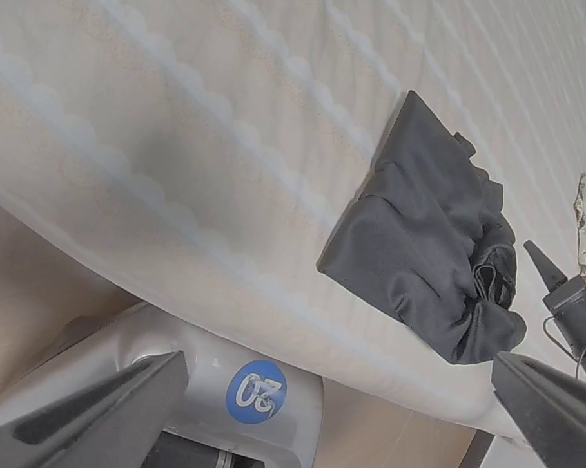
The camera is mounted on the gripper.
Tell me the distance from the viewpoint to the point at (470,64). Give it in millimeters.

371 mm

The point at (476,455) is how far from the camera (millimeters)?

1561 mm

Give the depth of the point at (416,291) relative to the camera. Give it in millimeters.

322 mm

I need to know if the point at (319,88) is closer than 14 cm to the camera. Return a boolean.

False

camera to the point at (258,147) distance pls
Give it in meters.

0.245 m

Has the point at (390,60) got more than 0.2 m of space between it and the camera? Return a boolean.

True

